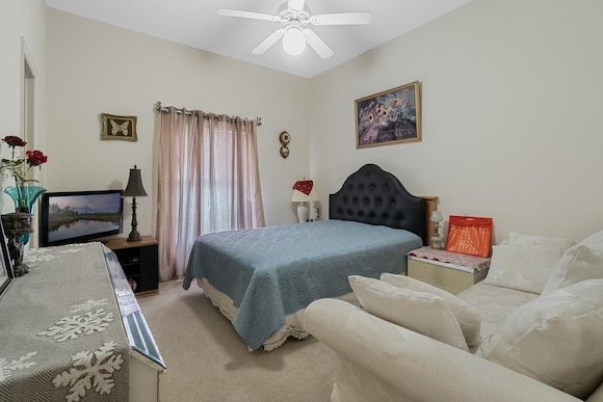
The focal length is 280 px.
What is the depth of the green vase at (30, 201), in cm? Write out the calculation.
Edges: (25, 184), (24, 245)
Real size ~ 29.5 cm
Size in pixels = sqrt((25 - 24)**2 + (245 - 184)**2) = 61 px
Distance = focal length * real size / size in pixels = 280 * 29.5 / 61 = 135.4 cm
